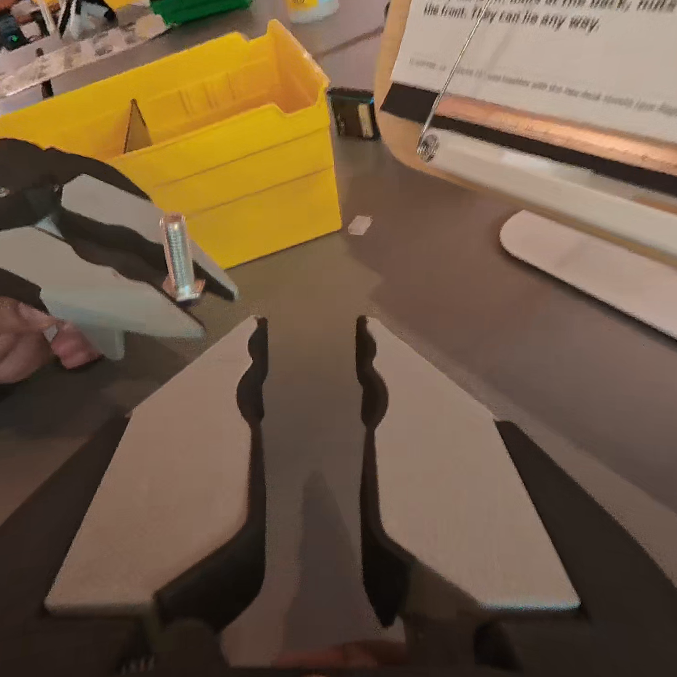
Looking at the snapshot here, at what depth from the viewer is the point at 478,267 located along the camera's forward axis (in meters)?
0.311

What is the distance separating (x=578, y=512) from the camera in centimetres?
7.7

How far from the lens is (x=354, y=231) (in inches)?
14.35

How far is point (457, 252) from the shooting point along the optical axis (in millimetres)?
327

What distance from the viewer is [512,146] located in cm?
21.7

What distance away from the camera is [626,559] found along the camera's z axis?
7.0 cm

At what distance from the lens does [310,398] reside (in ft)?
0.865

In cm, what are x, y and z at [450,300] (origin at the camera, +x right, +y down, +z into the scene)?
(6.5, -2.1, 29.5)

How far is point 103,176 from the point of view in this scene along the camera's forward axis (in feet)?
0.785

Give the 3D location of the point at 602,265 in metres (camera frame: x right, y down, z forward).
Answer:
(0.145, -0.039, 0.284)

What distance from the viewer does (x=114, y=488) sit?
7.6 centimetres

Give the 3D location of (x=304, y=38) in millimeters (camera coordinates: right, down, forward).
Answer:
(-52, -448, 773)
